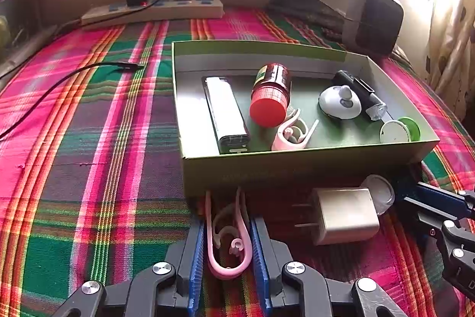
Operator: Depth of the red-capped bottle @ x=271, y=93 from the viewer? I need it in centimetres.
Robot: 16.3 cm.
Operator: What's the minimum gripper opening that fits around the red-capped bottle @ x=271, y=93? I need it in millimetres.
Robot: 30 mm.
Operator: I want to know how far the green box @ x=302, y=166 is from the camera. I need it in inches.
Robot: 5.3 in.
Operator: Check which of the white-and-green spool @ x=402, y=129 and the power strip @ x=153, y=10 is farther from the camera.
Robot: The power strip.
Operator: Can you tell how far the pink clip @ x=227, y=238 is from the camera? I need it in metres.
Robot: 0.122 m.
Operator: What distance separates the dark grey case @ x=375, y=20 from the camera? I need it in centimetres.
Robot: 29.0 cm.
